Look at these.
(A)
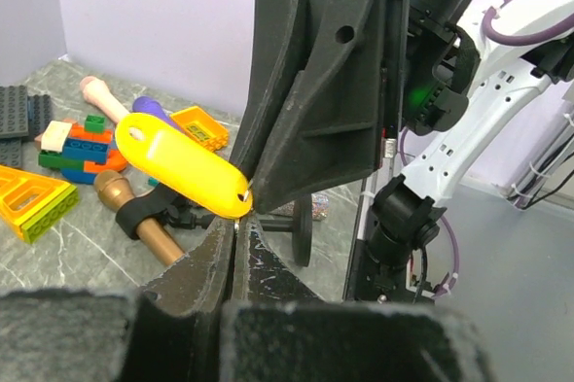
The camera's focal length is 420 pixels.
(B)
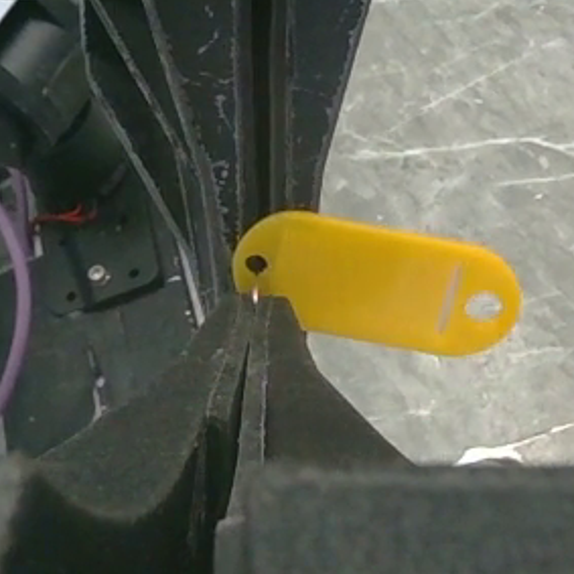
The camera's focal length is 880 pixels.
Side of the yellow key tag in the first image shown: left.
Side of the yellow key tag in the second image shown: right.
